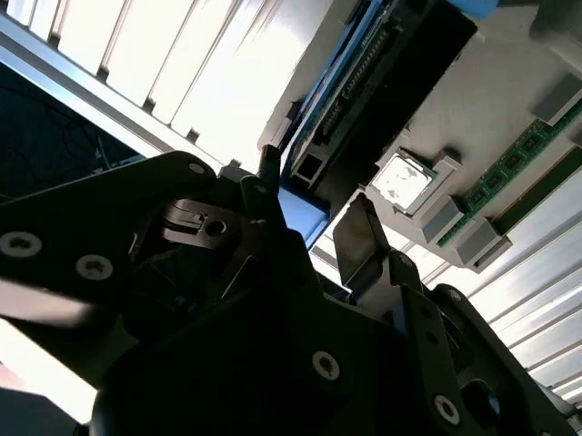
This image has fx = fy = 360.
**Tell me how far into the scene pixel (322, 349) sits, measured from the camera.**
6.6 cm.

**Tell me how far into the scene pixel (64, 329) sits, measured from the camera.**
6.3 cm.

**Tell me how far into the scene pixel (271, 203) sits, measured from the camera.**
10.9 cm.

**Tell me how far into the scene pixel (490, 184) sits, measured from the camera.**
25.2 cm.

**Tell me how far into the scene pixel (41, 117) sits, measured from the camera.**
116.9 cm.

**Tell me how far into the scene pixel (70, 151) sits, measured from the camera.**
121.3 cm.

